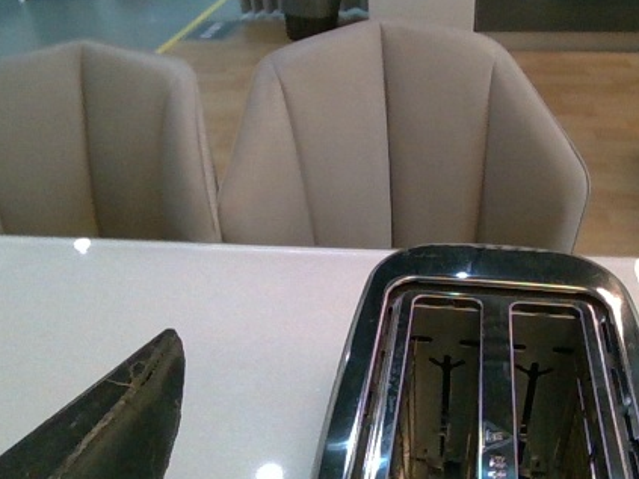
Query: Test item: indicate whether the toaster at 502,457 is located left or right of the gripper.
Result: right
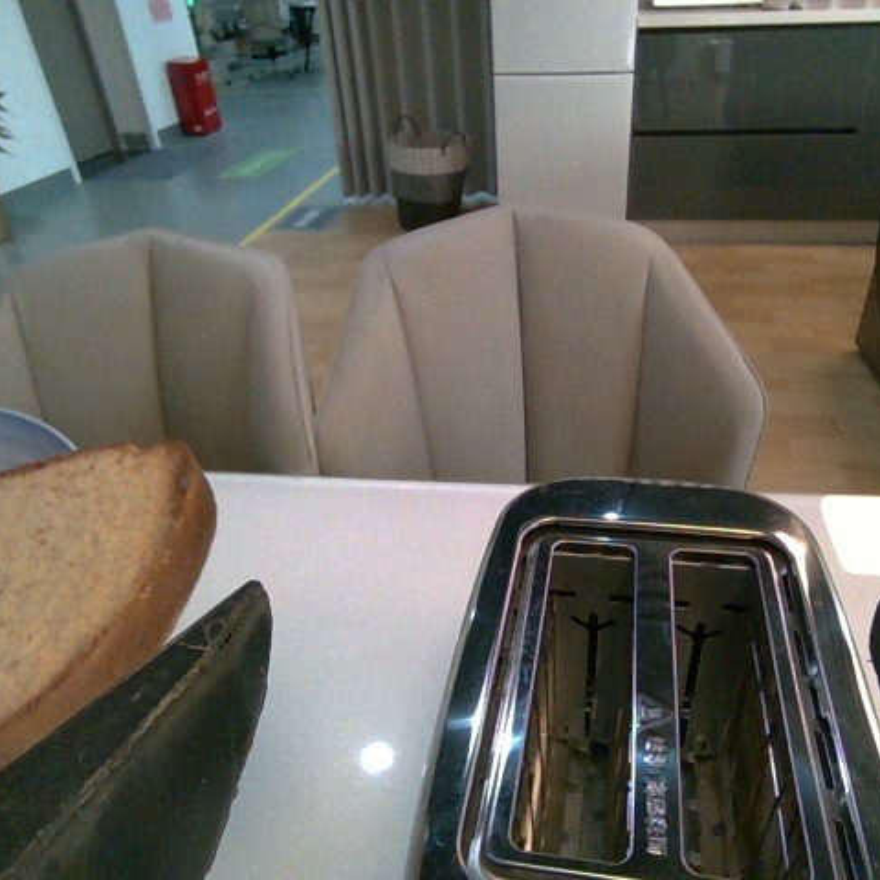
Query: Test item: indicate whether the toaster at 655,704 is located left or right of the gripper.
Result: right
